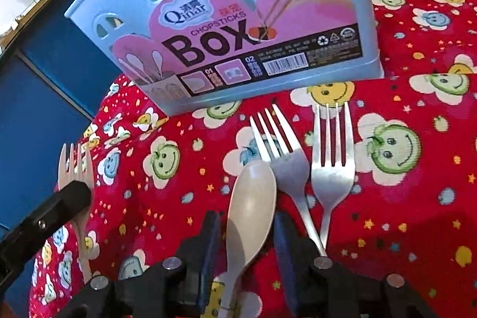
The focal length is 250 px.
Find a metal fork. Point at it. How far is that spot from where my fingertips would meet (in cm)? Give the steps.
Where the fingertips would meet: pixel (246, 223), depth ≈ 12.9 cm
Metal fork: pixel (288, 163), depth ≈ 13.4 cm
Forward = object depth - fingertip depth = 13.4 - 12.9 = 0.5 cm
Right of the fingertips ≈ 2.3 cm
Down from the fingertips ≈ -3.2 cm
Total distance = √(forward² + right² + down²) = √(0.5² + 2.3² + (-3.2)²) = 4.0 cm
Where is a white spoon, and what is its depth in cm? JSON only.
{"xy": [251, 212], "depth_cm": 12.5}
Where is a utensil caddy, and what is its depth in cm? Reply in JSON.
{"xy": [224, 5], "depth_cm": 10.8}
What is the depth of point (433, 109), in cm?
10.0
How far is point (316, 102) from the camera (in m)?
0.138
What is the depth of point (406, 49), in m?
0.146
